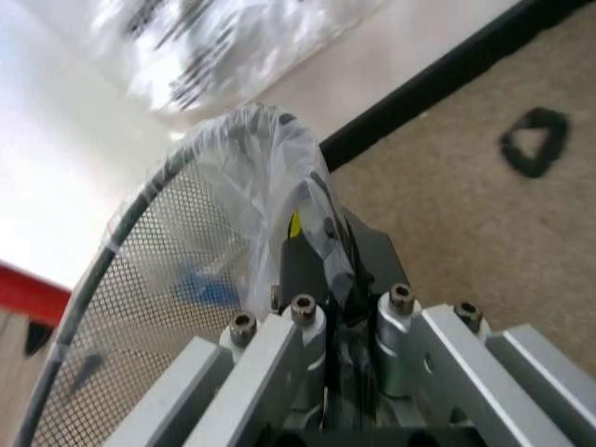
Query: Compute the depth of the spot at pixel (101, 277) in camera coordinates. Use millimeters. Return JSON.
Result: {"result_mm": 205}
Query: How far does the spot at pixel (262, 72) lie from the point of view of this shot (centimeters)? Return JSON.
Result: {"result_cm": 33.7}
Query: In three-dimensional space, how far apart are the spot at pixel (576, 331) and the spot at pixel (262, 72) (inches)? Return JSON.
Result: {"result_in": 14.4}
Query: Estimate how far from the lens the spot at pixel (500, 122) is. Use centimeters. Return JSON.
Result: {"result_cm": 38.1}
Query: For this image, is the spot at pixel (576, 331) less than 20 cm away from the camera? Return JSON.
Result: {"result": false}
